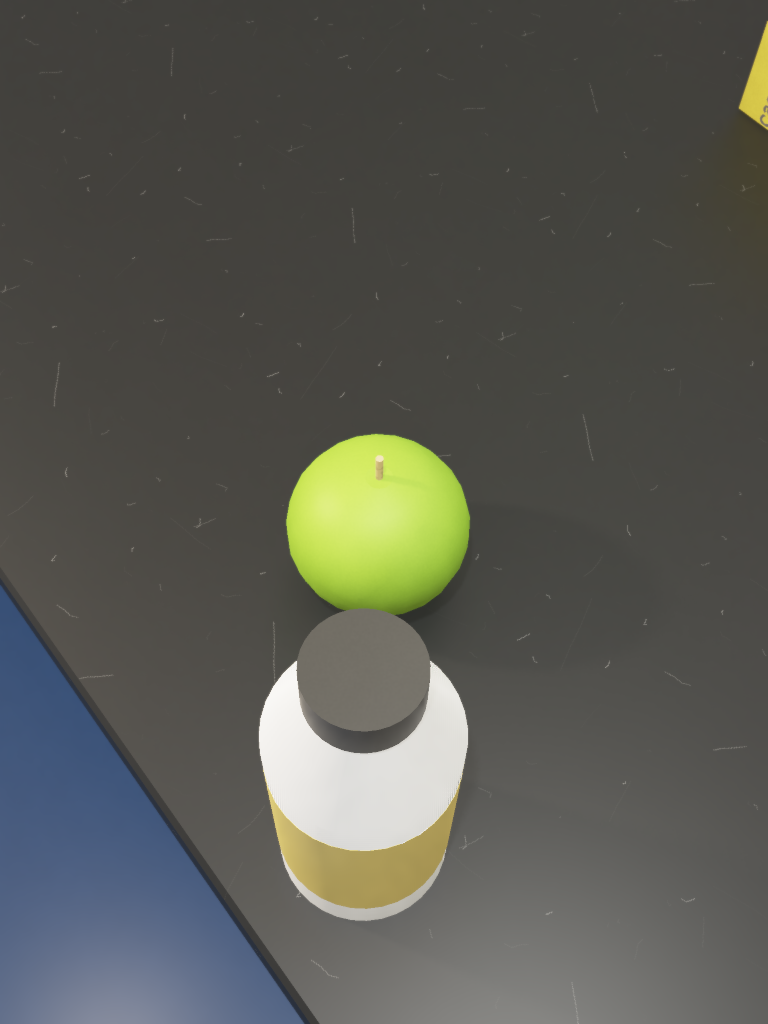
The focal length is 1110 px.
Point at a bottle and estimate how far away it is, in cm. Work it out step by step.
Location: (363, 765)
Endpoints: (259, 743), (459, 783)
Size in pixels = sqrt((459 - 259)**2 + (783 - 743)**2) = 204 px
Real size ~ 5.0 cm
Depth = focal length * real size / size in pixels = 1110 * 5.0 / 204 = 27.2 cm
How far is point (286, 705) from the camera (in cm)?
26.7
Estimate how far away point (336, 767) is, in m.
0.255
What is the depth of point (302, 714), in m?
0.258
